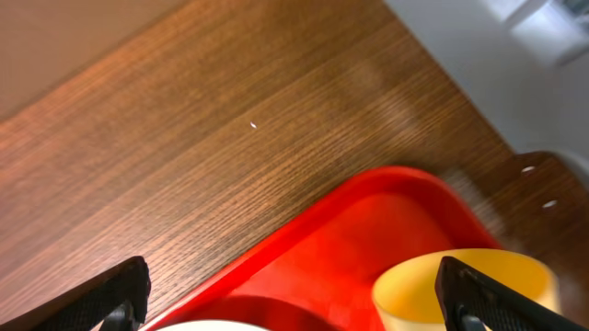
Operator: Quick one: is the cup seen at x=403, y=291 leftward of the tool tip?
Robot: no
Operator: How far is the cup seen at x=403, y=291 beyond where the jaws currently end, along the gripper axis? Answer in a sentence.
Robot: Along the gripper's pointing direction, the cup seen at x=403, y=291 lies ahead of the fingertips by 4.4 cm.
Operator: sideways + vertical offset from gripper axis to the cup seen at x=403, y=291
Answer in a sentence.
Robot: The alignment correction needed for the cup seen at x=403, y=291 in the end effector's frame is 6.0 cm to the right and 5.9 cm down.
